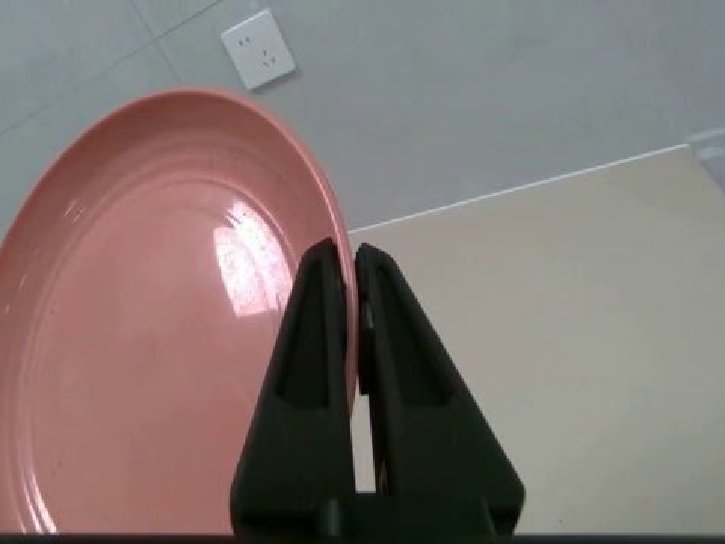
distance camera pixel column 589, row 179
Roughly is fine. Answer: approx. 62 centimeters
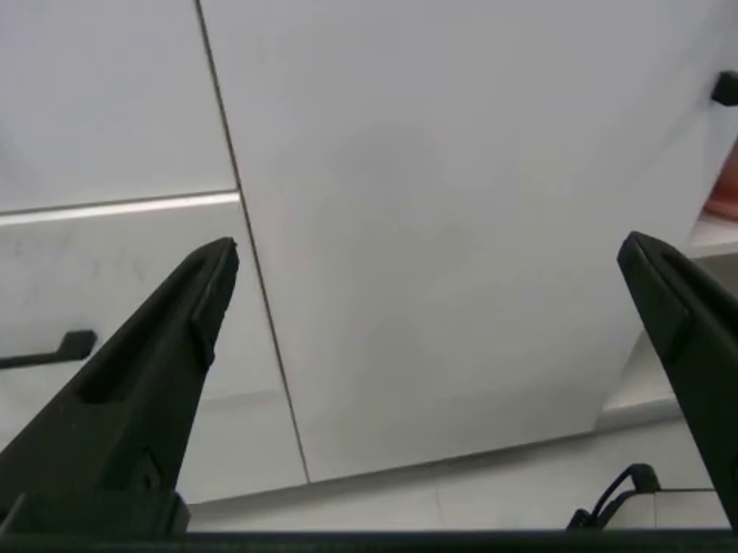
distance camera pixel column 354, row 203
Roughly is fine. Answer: approx. 36 centimeters
